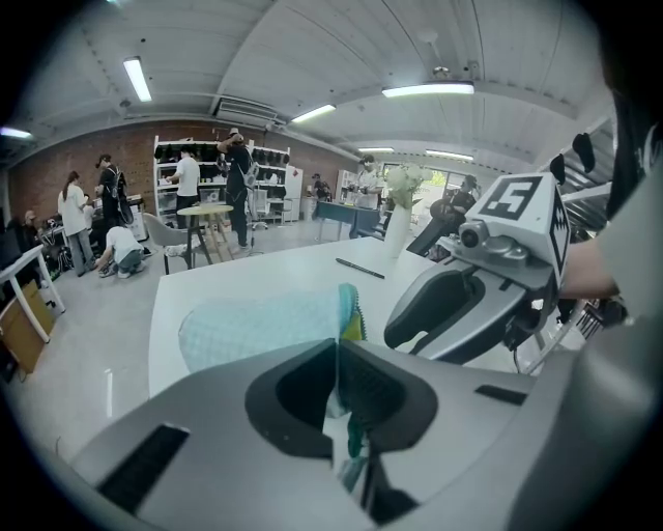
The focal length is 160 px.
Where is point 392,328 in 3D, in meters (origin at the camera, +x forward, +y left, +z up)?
(0.129, -0.051, -0.057)

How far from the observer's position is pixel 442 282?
5.27 inches

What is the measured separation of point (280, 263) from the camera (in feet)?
1.276

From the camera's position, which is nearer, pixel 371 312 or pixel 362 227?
pixel 371 312

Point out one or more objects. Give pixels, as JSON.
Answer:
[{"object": "fabric", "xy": [264, 325]}]

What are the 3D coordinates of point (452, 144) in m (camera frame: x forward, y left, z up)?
(2.828, -2.986, 3.062)

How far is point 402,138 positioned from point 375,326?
17.068ft

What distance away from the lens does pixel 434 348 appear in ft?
0.293

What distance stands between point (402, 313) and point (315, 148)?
18.022ft

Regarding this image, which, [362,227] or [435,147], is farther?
[435,147]

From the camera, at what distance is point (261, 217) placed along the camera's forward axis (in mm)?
3683

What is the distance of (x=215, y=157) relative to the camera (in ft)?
7.801

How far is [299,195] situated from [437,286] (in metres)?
4.691

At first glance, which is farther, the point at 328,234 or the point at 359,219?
the point at 328,234

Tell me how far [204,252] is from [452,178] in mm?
6557

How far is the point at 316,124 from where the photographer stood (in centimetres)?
341.4

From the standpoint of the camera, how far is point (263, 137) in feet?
10.214

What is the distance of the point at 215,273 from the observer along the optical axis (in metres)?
0.304
